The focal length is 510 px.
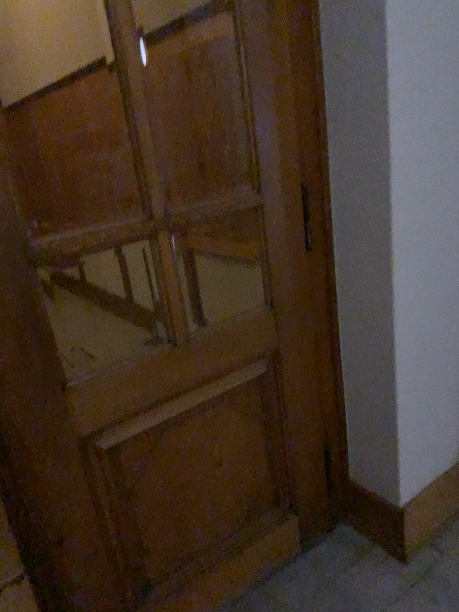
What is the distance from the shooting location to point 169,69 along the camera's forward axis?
313 cm

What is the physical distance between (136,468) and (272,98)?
1.17 meters

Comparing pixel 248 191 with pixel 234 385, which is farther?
pixel 248 191

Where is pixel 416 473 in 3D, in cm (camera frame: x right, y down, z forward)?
(72, 67, 193)

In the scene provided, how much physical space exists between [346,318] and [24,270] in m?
1.11

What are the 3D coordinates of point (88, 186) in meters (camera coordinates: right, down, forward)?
(-1.36, -1.09, 4.90)

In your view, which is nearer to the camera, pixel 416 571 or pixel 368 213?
pixel 368 213

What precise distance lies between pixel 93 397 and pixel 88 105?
3.70 m

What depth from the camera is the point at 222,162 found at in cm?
296

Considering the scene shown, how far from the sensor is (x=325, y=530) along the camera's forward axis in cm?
210

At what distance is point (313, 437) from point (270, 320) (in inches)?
21.6

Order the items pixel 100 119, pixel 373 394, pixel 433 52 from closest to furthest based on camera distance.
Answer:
pixel 433 52 < pixel 373 394 < pixel 100 119

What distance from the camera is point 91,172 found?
15.6 feet

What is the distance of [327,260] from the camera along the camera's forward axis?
5.88 feet

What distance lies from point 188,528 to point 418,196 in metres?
1.31

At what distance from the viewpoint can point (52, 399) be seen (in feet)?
4.22

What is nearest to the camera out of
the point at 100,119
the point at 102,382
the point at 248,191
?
the point at 102,382

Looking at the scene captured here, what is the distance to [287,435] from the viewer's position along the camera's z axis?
184cm

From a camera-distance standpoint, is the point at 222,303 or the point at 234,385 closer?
the point at 234,385

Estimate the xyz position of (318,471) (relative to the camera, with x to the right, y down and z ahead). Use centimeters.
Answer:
(35, 68, 199)

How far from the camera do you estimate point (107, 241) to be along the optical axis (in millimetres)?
1342

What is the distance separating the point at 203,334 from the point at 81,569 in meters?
0.75

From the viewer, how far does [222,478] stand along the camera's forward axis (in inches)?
67.0
